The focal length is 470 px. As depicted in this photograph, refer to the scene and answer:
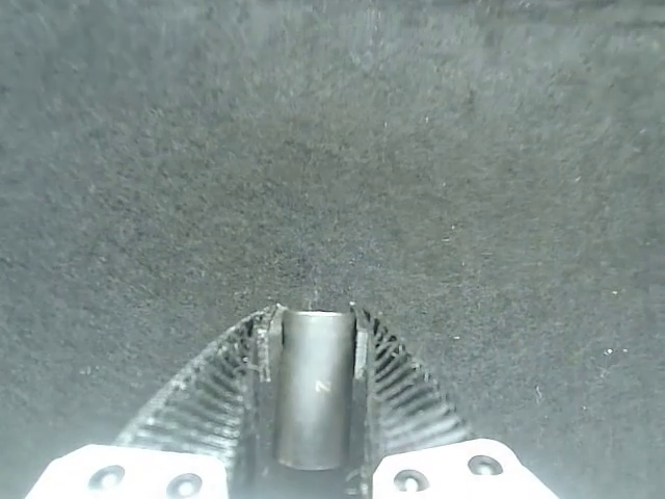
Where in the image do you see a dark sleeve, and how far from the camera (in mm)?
(314, 386), 119 mm

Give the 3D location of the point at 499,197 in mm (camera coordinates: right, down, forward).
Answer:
(56, -15, 155)

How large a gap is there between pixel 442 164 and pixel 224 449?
0.357 feet

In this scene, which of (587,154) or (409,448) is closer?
(409,448)

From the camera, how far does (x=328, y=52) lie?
15.1 centimetres

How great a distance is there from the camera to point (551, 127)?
0.15 meters

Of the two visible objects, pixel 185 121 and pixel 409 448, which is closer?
pixel 409 448

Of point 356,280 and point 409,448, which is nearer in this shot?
point 409,448

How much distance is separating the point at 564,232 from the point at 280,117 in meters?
0.10

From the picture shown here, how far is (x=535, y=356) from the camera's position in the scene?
16.0 cm

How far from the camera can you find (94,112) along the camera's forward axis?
0.512ft

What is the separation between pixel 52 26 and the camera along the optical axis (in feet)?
0.50

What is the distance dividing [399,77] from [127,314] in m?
0.12

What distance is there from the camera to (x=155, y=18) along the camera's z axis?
0.496ft

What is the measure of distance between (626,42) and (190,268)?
15.8 centimetres

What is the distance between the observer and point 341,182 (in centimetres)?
15.6

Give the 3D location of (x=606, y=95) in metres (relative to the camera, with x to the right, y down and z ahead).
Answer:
(0.088, -0.047, 0.150)

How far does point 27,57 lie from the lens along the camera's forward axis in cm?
15.4
